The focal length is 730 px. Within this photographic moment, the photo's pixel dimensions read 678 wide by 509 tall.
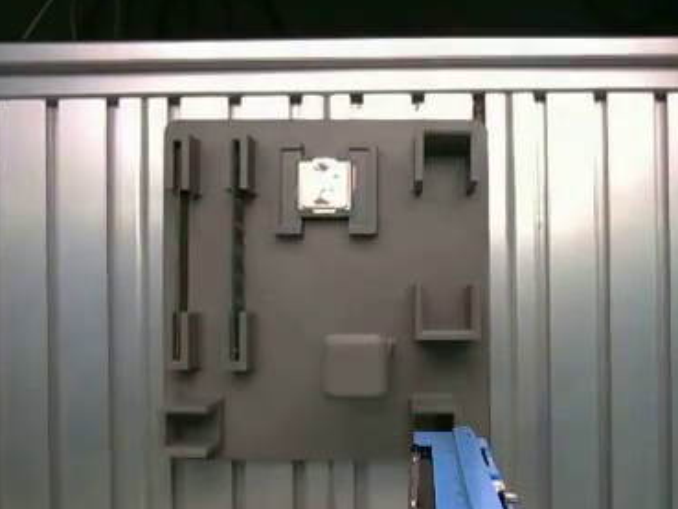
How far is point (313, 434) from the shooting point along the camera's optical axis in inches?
18.22

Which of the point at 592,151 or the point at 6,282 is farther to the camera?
the point at 6,282

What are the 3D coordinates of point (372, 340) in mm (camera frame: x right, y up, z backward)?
(15, -39, -326)

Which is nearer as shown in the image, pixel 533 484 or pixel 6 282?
pixel 533 484

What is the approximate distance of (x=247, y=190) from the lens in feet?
1.505

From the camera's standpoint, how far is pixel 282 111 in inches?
19.25

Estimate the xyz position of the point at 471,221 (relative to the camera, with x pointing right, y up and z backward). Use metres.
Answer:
(0.086, 0.021, -0.467)

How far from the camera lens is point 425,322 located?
1.503ft

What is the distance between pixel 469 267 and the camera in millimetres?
464

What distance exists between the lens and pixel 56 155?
503mm

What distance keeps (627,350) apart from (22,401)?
0.397 meters

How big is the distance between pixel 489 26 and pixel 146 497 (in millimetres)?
1107

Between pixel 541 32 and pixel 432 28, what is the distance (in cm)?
19.9

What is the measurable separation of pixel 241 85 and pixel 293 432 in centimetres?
22.8

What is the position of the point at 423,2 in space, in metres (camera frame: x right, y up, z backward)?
(0.156, 0.457, -1.349)

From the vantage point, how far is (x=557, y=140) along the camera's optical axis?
18.53 inches

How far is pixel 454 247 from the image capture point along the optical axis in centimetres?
46.5

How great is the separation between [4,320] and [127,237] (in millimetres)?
97

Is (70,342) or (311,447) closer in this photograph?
(311,447)

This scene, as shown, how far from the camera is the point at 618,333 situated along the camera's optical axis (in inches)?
17.95

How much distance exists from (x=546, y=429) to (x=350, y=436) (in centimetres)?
12.8
